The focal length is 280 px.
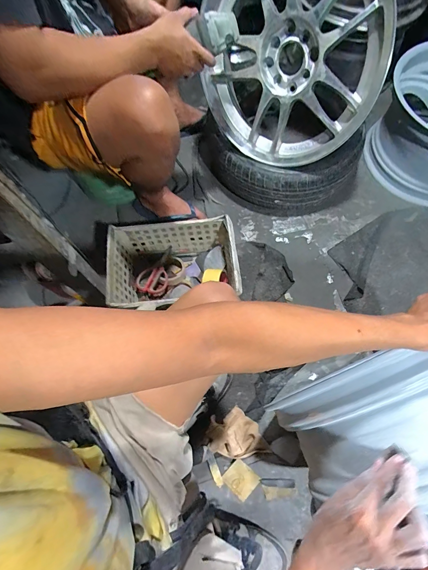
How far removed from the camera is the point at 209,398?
0.696 meters

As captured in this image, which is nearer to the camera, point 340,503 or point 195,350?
point 195,350

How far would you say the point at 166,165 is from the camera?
2.266 feet

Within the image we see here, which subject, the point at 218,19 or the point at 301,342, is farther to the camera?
the point at 218,19

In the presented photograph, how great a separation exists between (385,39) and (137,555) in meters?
1.055

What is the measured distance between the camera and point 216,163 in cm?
99.8

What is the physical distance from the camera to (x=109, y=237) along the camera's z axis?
80.5 cm

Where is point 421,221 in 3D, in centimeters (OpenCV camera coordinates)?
(71.2, -20.8, 90.5)

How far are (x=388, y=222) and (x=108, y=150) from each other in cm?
84.1

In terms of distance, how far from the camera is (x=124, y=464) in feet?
1.305

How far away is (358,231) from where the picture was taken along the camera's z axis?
3.006 feet

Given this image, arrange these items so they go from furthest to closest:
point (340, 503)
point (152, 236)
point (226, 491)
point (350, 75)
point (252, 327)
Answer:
point (350, 75), point (152, 236), point (226, 491), point (340, 503), point (252, 327)

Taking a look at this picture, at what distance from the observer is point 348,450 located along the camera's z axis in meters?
0.359

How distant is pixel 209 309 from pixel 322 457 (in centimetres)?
33.6

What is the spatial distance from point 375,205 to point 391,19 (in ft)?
1.519

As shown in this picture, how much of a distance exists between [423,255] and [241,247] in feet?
1.926

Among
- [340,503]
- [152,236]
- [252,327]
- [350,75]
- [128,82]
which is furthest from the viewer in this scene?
[350,75]

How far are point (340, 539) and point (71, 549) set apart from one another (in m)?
0.273

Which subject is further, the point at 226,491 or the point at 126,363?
the point at 226,491

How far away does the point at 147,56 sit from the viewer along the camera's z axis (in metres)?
0.634

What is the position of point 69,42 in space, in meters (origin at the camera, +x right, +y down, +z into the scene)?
(-0.226, -0.389, 0.573)

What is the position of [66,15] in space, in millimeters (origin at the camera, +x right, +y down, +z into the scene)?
(-253, -477, 637)

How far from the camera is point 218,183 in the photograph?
1.029 m
